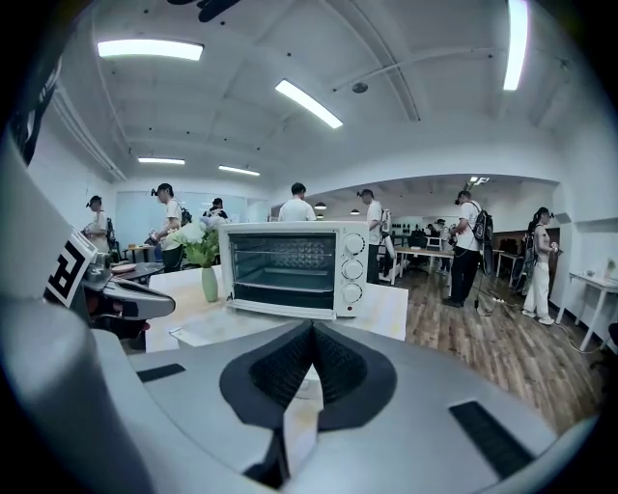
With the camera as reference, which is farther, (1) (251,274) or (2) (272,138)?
(2) (272,138)

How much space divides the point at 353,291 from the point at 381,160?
3948mm

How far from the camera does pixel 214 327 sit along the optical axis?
33.1 centimetres

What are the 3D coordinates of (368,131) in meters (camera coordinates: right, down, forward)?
(1.492, -3.104, 3.044)

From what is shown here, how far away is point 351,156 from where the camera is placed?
11.565ft

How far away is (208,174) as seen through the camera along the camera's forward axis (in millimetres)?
4116

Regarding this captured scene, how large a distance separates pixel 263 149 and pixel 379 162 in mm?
3694

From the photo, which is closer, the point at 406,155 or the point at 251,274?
the point at 251,274

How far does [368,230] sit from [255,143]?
5292mm

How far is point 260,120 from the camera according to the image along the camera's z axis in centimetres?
299.0

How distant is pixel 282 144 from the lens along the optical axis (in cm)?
405.8

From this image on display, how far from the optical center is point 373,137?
3.02 metres

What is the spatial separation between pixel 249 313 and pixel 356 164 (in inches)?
166.39

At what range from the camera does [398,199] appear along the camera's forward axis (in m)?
4.00

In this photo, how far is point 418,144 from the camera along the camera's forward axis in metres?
2.43

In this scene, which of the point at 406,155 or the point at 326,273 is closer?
the point at 326,273

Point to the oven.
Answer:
(290, 265)

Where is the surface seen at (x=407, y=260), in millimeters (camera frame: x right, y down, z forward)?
(2882, 287, 3881)
